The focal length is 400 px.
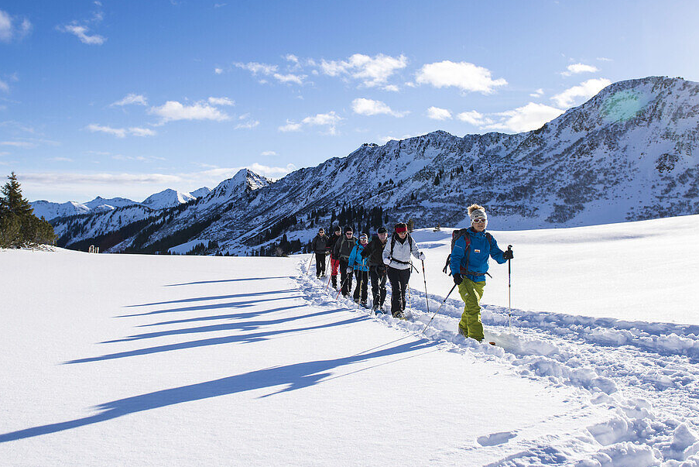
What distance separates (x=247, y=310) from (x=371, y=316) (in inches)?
131

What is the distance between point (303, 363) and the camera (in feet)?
19.8

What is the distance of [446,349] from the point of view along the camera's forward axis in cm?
712

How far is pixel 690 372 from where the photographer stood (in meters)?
5.84

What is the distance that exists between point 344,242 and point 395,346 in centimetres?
714

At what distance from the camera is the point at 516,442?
3.68 m

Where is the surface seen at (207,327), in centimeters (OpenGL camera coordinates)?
(-299, -198, -845)

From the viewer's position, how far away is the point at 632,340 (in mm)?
7278

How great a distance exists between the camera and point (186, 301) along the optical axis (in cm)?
1206

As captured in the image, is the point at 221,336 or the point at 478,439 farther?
the point at 221,336

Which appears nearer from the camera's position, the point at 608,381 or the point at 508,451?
the point at 508,451

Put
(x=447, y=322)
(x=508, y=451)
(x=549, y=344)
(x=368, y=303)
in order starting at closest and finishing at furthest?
(x=508, y=451), (x=549, y=344), (x=447, y=322), (x=368, y=303)

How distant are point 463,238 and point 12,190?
4654 cm

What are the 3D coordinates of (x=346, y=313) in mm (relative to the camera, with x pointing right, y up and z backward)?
(-95, -2116, -10842)

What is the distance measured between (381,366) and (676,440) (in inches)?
129

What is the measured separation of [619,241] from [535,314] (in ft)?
68.8

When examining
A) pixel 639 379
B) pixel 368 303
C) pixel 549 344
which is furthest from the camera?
pixel 368 303

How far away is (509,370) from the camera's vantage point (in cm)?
603

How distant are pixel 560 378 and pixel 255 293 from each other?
10.3 meters

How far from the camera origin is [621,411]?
4504 millimetres

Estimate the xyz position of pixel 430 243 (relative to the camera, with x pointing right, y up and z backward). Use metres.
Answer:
(6.83, -0.85, -34.57)

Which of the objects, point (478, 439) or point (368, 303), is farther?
point (368, 303)

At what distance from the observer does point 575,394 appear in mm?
5095
